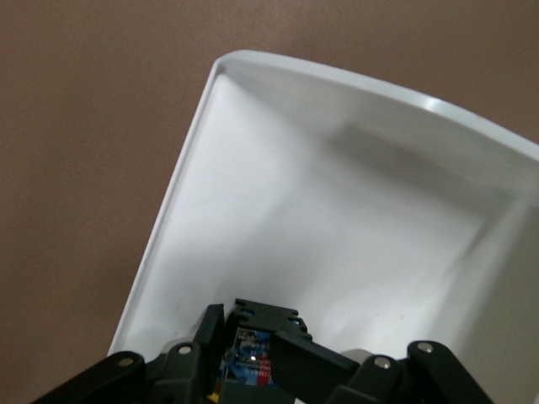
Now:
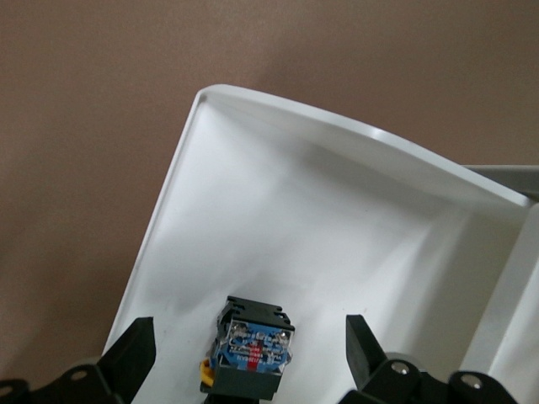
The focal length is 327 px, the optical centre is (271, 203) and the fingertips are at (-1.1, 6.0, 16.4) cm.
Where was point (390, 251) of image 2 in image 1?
[432, 251]
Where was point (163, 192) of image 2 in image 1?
[175, 177]
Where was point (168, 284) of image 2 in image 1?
[179, 282]
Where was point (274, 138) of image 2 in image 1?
[303, 117]
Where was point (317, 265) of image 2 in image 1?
[348, 265]
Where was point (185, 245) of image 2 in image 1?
[199, 237]
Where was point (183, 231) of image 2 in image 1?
[196, 223]
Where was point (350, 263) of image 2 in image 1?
[386, 263]
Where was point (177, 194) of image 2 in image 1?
[190, 180]
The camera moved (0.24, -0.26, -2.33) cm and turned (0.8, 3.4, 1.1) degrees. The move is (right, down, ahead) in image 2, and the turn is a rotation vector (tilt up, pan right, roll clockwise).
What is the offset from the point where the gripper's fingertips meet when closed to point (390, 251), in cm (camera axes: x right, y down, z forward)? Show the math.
In image 1: (432, 251)
Lens distortion: small
Without the rotation = (432, 251) rotated by (-0.8, -3.4, -1.1) degrees = (410, 251)
Disparity in x = 410 - 390 = 20 px
Pixels from centre = 410 - 271 = 139 px
Depth = (focal length × move right - pixels from centre × move ahead) / disparity = (327 × 0.24 - 139 × (-2.33)) / 20 = (78.48 - (-323.87)) / 20 = 402.35 / 20 = 20.1 cm
Right of the camera = (x - centre x) × depth / focal length = (390 - 271) × 20.1 / 327 = 7.3 cm
Down from the camera = (y - centre y) × depth / focal length = (251 - 203) × 20.1 / 327 = 3.0 cm
From the fingertips = (right, down, depth) - fingertips = (7.3, 3.0, 20.1) - (-1.1, 6.0, 16.4) = (8.4, -3.0, 3.7) cm
Would closing now pinch that exact spot? no
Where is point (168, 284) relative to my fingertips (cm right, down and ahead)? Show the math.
In image 1: (179, 282)
Lens distortion: small
Without the rotation = (179, 282) rotated by (-0.8, -3.4, -1.1) degrees = (159, 290)
Disparity in x = 159 - 168 = -9 px, too small to triangulate
Estimated depth ≈ 17.1 cm
Right of the camera = (x - centre x) × depth / focal length = (168 - 271) × 17.1 / 327 = -5.4 cm
Down from the camera = (y - centre y) × depth / focal length = (284 - 203) × 17.1 / 327 = 4.2 cm
From the fingertips = (right, down, depth) - fingertips = (-5.4, 4.2, 17.1) - (-1.1, 6.0, 16.4) = (-4.3, -1.8, 0.7) cm
Would closing now pinch that exact spot? maybe
